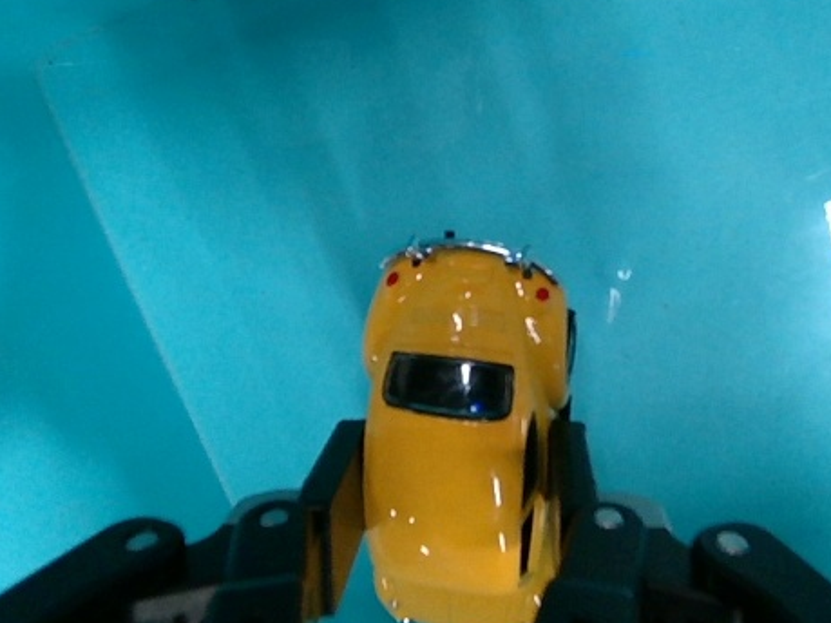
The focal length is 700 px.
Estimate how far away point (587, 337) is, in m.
0.202
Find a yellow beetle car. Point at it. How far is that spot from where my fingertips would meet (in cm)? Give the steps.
Where the fingertips would meet: pixel (463, 462), depth ≈ 16.4 cm
Yellow beetle car: pixel (471, 323), depth ≈ 14.2 cm
Ahead = object depth - fingertip depth = 14.2 - 16.4 = -2.2 cm
Right of the fingertips ≈ 0.3 cm
Down from the fingertips ≈ -3.6 cm
Total distance = √(ahead² + right² + down²) = √((-2.2)² + 0.3² + (-3.6)²) = 4.2 cm
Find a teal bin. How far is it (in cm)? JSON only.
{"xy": [725, 40], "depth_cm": 17.4}
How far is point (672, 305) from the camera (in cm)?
19.5
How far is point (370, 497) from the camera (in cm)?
14.5
